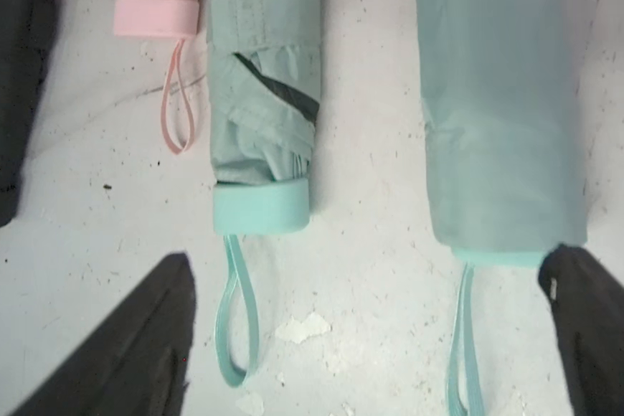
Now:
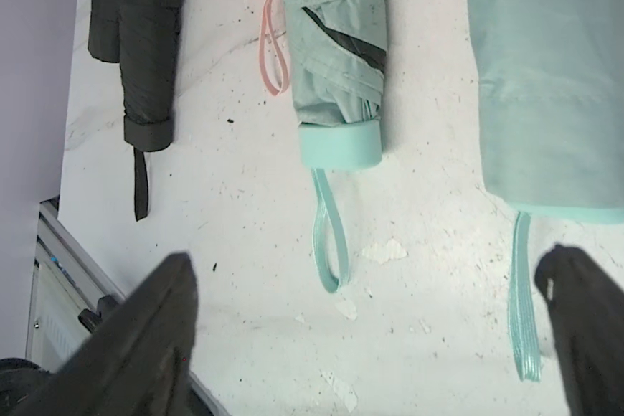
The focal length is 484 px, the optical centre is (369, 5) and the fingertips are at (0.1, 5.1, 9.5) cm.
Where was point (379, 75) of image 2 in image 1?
[312, 129]
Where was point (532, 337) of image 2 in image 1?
[477, 397]
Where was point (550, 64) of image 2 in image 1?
[508, 112]
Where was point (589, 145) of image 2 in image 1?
[543, 191]
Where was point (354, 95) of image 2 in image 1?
[287, 150]
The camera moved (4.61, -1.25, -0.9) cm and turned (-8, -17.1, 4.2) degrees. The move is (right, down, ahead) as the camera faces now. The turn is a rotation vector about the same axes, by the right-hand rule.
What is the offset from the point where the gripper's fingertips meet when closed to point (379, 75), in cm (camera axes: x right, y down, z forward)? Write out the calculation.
Match in image 1: (312, 129)
Lens distortion: small
With the camera's turn undone = (312, 129) rotated by (8, 17.1, -4.2) degrees = (464, 58)
Shift in x = 464 - 379 = 85 px
Pixels from centre = 464 - 369 = 95 px
Depth = (focal length * move right - pixels from centre * move ahead) / shift = (484 * 4.61 - 95 * (-0.9)) / 85 = (2231.24 - (-85.5)) / 85 = 2316.74 / 85 = 27.3 cm
Right of the camera: about 0.6 cm
Down from the camera: about 3.7 cm
From the fingertips = (right, down, depth) - fingertips = (0.6, 3.7, 27.3) - (0.1, 5.1, 9.5) = (0.5, -1.4, 17.8) cm
Between the fingers? no
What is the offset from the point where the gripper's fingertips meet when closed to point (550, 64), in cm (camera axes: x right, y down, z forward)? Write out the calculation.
Match in image 1: (508, 112)
Lens distortion: small
With the camera's turn undone = (508, 112) rotated by (8, 17.1, -4.2) degrees = (686, 35)
Shift in x = 686 - 550 = 136 px
Pixels from centre = 686 - 369 = 317 px
Depth = (focal length * move right - pixels from centre * move ahead) / shift = (484 * 4.61 - 317 * (-0.9)) / 136 = (2231.24 - (-285.3)) / 136 = 2516.54 / 136 = 18.5 cm
Right of the camera: about 6.9 cm
Down from the camera: about 2.1 cm
From the fingertips = (right, down, depth) - fingertips = (6.9, 2.1, 18.5) - (0.1, 5.1, 9.5) = (6.8, -3.0, 9.0) cm
Between the fingers? no
